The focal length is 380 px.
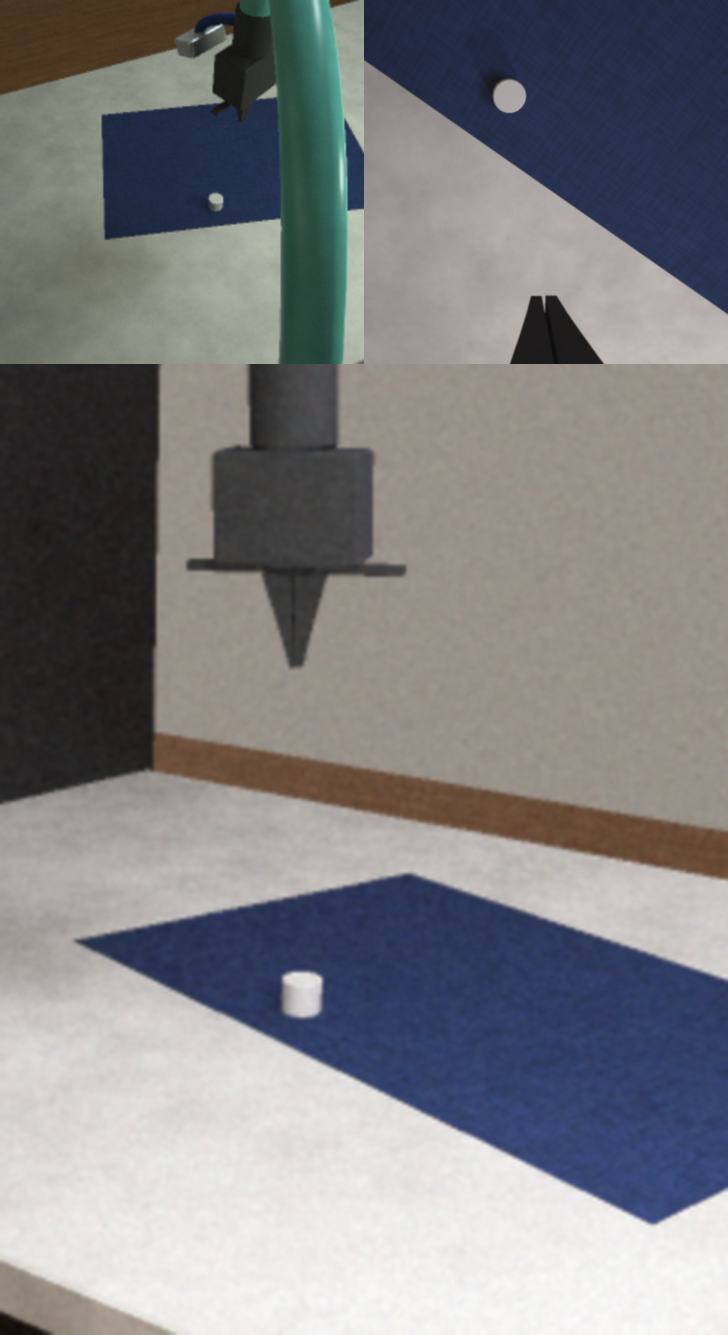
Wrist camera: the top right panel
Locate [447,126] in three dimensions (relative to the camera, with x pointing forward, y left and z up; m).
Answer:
(0.317, 0.084, 0.047)

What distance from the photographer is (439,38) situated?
0.296m

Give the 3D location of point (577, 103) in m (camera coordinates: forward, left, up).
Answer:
(0.328, -0.026, 0.065)

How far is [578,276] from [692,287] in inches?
4.48

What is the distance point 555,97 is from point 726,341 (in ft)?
1.017

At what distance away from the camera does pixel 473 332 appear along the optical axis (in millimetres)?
378

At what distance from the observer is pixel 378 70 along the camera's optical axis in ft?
0.972

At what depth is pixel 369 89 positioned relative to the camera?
0.982 feet

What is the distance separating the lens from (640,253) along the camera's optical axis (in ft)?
1.239

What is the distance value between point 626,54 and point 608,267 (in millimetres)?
194

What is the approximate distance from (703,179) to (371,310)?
33.4cm

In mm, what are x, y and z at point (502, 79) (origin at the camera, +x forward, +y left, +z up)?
(313, 35, 84)

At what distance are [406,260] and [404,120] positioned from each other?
0.131m

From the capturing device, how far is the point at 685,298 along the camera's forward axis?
400 millimetres

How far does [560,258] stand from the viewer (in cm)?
36.8

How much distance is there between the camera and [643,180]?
35.7 cm

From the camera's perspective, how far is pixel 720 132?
1.160ft
